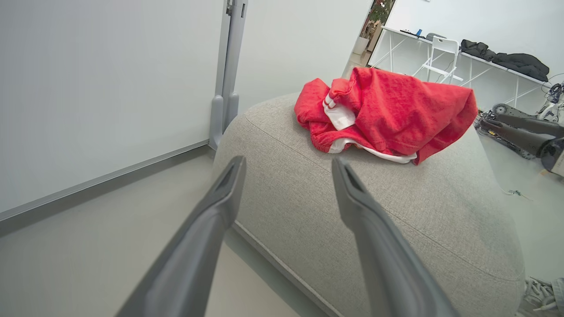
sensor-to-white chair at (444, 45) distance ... 2.142 metres
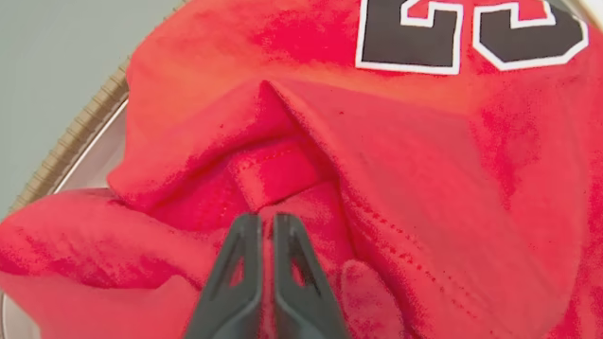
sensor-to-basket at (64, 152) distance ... 0.205 metres
